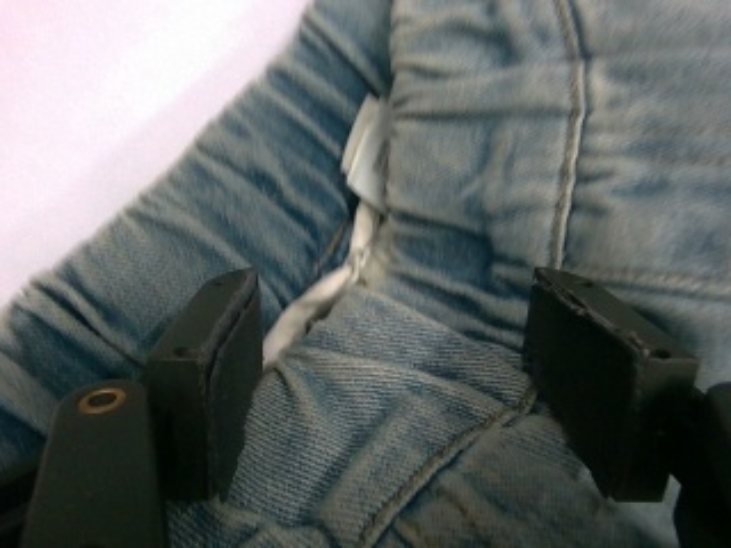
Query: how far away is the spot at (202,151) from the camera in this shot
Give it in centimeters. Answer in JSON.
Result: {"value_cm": 12.8}
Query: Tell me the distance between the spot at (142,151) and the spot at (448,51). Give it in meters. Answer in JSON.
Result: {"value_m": 0.096}
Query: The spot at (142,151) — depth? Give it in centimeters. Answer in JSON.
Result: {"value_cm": 14.9}
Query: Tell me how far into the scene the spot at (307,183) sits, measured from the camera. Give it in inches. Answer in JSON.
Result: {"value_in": 5.3}
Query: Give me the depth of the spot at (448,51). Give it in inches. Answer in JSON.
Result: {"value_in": 5.5}
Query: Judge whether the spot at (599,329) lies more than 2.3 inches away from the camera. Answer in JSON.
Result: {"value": true}
